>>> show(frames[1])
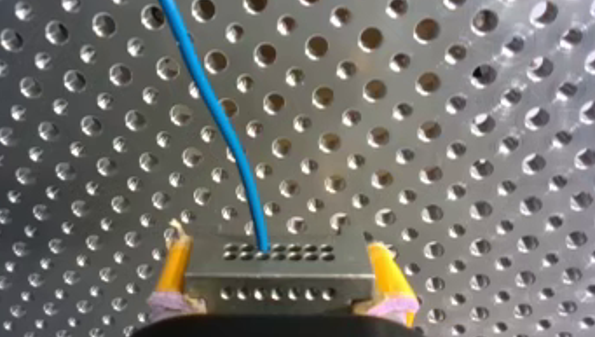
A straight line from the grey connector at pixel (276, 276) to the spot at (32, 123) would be 158 millimetres long.
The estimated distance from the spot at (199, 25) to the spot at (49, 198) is 113 millimetres.
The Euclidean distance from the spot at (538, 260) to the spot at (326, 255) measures 152 millimetres.
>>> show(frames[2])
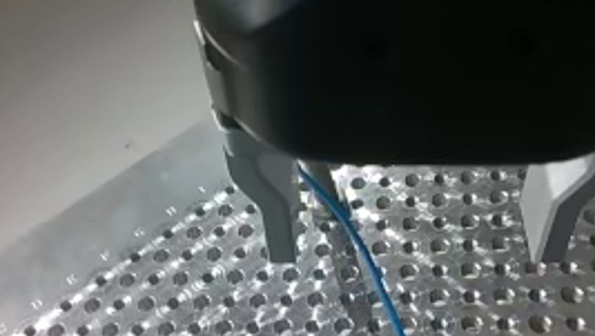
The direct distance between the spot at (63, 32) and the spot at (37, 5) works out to 187 millimetres.
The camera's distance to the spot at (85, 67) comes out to 1730 millimetres.
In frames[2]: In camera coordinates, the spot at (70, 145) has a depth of 1539 millimetres.
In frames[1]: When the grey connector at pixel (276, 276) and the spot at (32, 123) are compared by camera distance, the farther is the spot at (32, 123).
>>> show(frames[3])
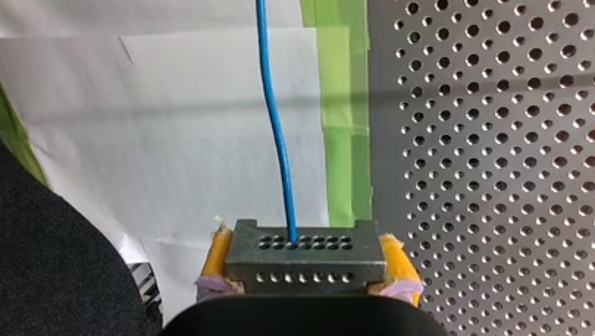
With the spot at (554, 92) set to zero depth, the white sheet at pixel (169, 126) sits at 143 millimetres.
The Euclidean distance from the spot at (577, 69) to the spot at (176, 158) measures 365 millimetres.
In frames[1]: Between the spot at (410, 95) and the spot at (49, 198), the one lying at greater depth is the spot at (49, 198).
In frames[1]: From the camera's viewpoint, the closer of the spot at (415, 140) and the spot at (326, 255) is the spot at (326, 255).
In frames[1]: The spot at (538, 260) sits 242 millimetres from the camera.
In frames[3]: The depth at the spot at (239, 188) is 458 millimetres.
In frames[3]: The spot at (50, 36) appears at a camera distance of 456 millimetres.
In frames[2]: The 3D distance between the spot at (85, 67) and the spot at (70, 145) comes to 272 millimetres.
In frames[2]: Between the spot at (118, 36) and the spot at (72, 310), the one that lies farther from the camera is the spot at (118, 36).
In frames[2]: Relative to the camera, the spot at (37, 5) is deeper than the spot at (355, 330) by 1691 millimetres.
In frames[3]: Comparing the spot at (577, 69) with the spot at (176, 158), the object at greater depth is the spot at (176, 158).
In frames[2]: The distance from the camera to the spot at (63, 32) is 1864 millimetres.
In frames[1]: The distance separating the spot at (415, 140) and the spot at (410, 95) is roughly 20 millimetres.
